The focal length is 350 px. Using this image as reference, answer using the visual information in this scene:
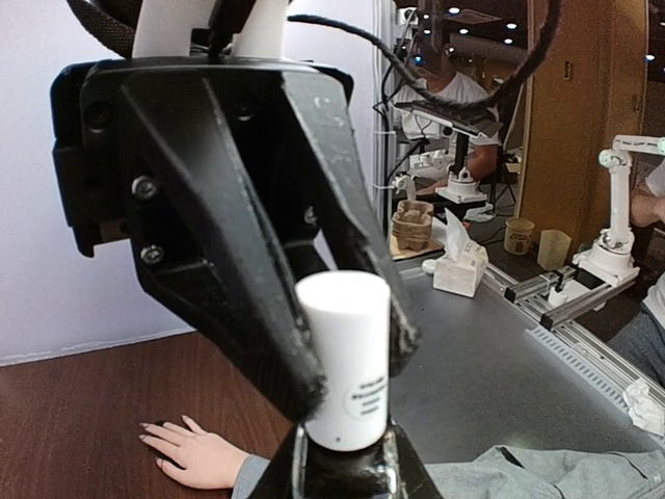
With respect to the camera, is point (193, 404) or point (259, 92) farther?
point (193, 404)

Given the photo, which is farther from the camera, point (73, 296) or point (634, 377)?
point (73, 296)

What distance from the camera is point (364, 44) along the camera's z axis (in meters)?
0.593

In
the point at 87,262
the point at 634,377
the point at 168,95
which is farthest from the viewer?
the point at 87,262

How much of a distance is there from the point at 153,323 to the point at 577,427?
79.6 centimetres

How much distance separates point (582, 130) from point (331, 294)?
2839mm

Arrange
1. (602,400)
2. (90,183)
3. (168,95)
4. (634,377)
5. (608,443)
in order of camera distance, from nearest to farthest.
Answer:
(168,95) < (90,183) < (608,443) < (602,400) < (634,377)

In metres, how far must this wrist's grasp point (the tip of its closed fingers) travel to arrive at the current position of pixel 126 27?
0.173

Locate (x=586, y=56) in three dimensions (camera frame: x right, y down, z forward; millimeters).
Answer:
(1764, -1467, 1801)

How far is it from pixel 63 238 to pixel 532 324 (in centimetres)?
93.8

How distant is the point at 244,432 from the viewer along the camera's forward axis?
44.3 centimetres

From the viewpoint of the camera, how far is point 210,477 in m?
0.346

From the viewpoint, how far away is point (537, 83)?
2.258 metres

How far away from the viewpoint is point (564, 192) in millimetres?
2337

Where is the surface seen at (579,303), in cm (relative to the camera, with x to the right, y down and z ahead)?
(52.1, 9.4, 64.4)

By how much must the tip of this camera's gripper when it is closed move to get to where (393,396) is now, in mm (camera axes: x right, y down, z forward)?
(76, 152, 403)

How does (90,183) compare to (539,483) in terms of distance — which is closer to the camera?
(90,183)

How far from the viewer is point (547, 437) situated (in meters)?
0.393

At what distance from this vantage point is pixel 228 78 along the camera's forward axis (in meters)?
0.081

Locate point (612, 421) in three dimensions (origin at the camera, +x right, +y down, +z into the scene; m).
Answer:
(0.418, 0.249, 0.389)

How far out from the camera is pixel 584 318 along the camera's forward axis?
629 millimetres

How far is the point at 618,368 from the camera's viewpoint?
0.485 meters

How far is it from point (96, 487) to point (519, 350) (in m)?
0.711

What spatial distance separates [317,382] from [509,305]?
2.427 feet

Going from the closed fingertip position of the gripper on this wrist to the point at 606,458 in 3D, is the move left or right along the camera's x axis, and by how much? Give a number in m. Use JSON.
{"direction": "right", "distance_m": 0.320}

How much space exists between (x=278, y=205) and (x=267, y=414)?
0.450 metres

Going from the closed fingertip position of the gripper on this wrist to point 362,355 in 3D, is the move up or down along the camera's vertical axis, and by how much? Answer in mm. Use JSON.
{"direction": "up", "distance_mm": 37}
